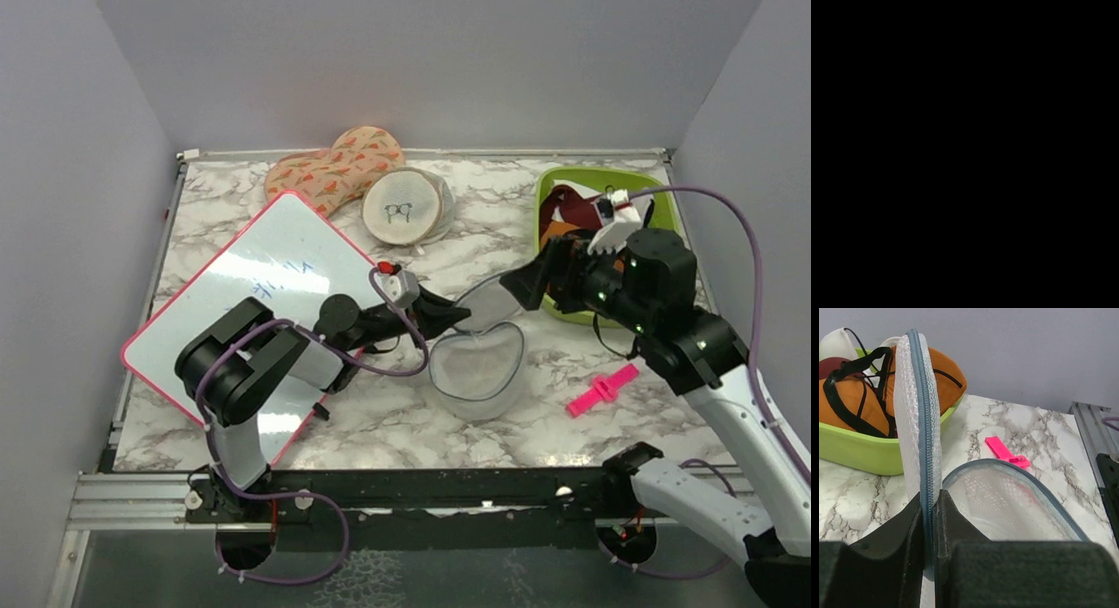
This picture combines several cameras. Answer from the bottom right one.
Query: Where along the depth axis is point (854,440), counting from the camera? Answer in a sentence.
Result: The camera is 310 millimeters from point (854,440).
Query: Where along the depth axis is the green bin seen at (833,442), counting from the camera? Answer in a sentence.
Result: The camera is 328 millimeters from the green bin seen at (833,442).
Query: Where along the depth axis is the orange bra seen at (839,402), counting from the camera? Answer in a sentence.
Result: The camera is 331 millimeters from the orange bra seen at (839,402).
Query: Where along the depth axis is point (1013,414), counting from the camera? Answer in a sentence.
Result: The camera is 592 millimeters from point (1013,414).
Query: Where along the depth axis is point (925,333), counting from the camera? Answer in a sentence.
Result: The camera is 617 millimeters from point (925,333).
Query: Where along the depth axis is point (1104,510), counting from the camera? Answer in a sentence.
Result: The camera is 406 millimeters from point (1104,510).
